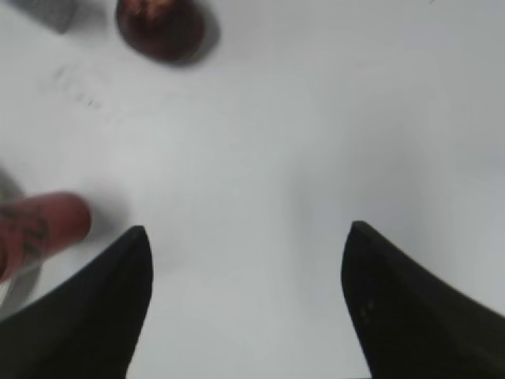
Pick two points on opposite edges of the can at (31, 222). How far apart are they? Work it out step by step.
Real size ≈ 4.8 cm
Edges: (20, 200), (50, 256)
Size in the image = √((50 - 20)² + (256 - 200)²) = 64 px
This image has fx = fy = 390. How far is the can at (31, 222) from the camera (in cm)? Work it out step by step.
Distance = focal length × real size / size in the image = 390 × 4.8 / 64 = 29.2 cm
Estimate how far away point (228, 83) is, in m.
0.367
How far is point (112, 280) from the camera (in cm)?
8.8
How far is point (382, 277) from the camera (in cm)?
9.5
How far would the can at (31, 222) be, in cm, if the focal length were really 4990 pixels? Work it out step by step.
Distance = focal length × real size / size in the image = 4990 × 4.8 / 64 = 374.2 cm
